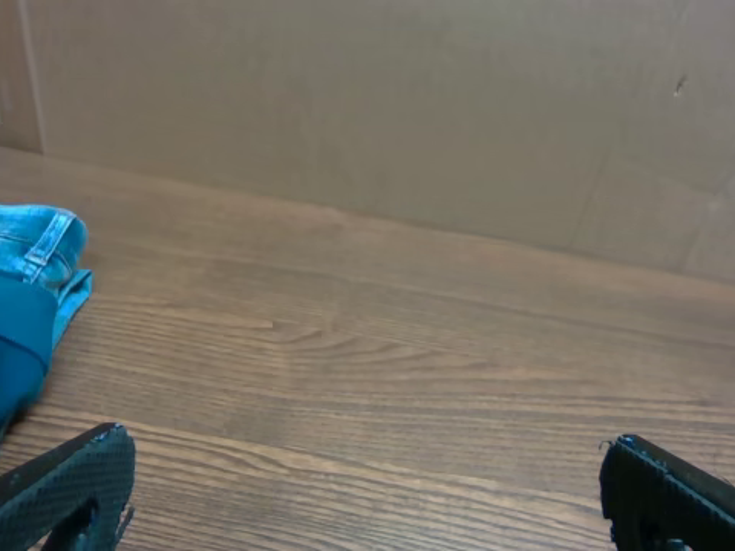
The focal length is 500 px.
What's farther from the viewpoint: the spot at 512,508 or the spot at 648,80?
spot at 648,80
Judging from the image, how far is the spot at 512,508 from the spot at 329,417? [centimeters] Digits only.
12.4
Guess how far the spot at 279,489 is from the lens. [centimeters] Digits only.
27.6
